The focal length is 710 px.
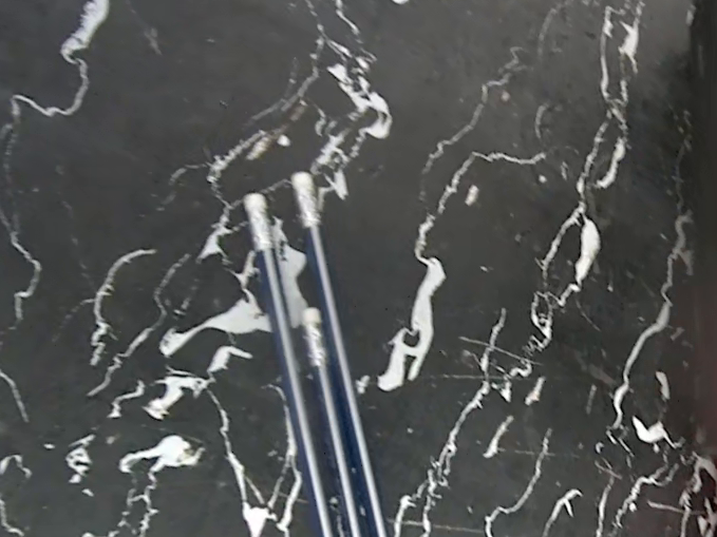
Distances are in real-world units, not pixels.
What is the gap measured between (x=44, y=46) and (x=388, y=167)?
11.8cm

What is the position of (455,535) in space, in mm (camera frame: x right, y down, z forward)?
(36, 92, 250)

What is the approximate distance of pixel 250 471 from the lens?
247 mm

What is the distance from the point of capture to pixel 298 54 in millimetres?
293

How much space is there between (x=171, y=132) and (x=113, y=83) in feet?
0.076

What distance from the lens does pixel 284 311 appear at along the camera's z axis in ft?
0.845

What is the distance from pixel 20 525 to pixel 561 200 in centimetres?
22.0

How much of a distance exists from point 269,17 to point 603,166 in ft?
0.474

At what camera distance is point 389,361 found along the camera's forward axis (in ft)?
0.868

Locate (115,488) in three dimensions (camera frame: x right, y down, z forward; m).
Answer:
(-0.074, 0.067, 0.239)

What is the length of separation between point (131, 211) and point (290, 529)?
0.373ft

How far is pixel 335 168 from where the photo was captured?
282mm

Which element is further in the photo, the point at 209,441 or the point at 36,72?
the point at 36,72

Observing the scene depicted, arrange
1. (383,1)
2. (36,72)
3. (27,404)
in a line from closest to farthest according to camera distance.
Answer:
1. (27,404)
2. (36,72)
3. (383,1)

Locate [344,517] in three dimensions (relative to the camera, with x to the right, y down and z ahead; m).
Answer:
(-0.004, 0.080, 0.242)

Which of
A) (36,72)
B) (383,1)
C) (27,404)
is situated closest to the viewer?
(27,404)

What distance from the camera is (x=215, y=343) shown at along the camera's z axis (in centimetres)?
25.7

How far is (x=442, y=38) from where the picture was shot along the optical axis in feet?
1.006

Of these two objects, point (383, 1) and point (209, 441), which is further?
point (383, 1)

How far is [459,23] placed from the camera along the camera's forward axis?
12.20 inches

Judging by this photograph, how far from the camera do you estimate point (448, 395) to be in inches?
10.40

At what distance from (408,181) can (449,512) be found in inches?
4.73
